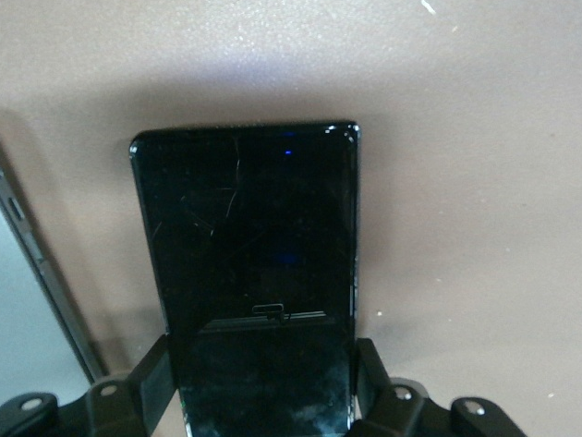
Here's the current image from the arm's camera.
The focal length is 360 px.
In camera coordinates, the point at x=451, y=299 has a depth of 0.144 m.
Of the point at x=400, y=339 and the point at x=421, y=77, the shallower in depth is the point at x=421, y=77.
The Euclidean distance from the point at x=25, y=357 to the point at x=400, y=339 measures 0.157 m.
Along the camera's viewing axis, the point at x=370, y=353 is 0.133 m out.
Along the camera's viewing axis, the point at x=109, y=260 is 0.134 m out.
